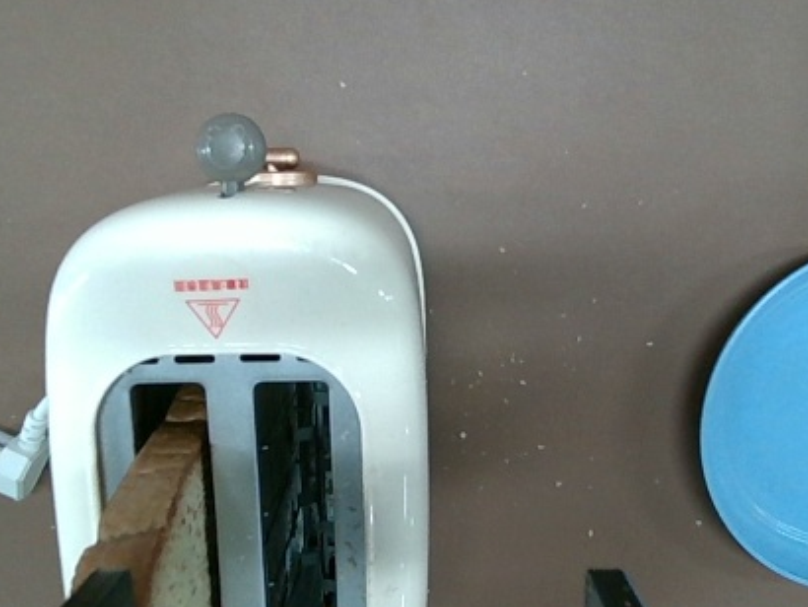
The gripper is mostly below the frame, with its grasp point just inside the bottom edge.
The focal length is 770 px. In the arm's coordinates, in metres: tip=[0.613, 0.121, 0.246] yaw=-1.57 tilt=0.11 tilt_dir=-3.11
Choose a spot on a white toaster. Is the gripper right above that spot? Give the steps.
White toaster: pixel (365, 288)
Going straight down, the gripper lands at: (378, 426)
Offset right in the picture ≈ -0.003 m
Offset up in the picture ≈ 0.047 m
Picture right, in the arm's axes = (cos(yaw), sin(yaw)) = (cos(-1.57), sin(-1.57)) = (0.001, -1.000)
Picture up, in the arm's axes = (-sin(yaw), cos(yaw)) = (1.000, 0.001)
Move = offset right × picture right + offset up × picture up = -0.003 × (0.001, -1.000) + 0.047 × (1.000, 0.001) = (0.047, 0.003) m
Goal = tip + move = (0.613, 0.121) + (0.047, 0.003) = (0.660, 0.124) m
Distance to move = √(0.047² + 0.003²) = 0.047 m
Lined up (within 0.02 m)? 0.047 ≥ 0.02, so no
